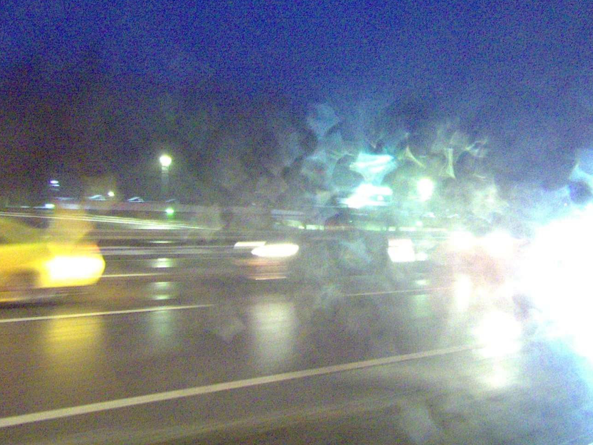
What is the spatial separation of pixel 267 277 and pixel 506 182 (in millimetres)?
41945

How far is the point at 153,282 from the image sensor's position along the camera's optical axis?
8.56 metres

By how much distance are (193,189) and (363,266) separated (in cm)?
2213

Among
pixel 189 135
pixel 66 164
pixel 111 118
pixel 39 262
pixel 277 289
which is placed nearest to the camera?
pixel 39 262

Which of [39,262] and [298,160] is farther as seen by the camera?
[298,160]

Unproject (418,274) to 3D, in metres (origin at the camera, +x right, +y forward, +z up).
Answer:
(2.90, 11.05, -1.19)

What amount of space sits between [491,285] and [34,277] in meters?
6.16

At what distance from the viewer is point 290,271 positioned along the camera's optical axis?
29.7 ft

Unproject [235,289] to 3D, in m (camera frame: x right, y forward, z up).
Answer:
(-1.18, 8.74, -1.25)

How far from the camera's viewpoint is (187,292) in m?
8.09

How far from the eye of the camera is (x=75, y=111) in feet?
79.7

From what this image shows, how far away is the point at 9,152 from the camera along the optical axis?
21402 mm

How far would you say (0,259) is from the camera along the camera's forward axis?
625 cm

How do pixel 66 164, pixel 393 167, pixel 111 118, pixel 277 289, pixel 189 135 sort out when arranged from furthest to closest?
pixel 111 118 > pixel 393 167 > pixel 189 135 > pixel 66 164 > pixel 277 289

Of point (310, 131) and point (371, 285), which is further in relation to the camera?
point (310, 131)

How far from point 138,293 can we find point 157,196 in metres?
58.7

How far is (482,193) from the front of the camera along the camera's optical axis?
45273 millimetres

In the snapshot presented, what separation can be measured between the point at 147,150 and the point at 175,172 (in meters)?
2.43

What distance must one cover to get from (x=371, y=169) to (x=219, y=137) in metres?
12.9

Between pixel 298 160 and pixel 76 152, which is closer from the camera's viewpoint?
pixel 76 152

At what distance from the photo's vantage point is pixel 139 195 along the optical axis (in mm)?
62758

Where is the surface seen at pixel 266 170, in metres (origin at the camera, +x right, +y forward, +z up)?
(-3.38, 50.57, 5.53)

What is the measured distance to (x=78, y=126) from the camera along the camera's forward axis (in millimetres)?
24296
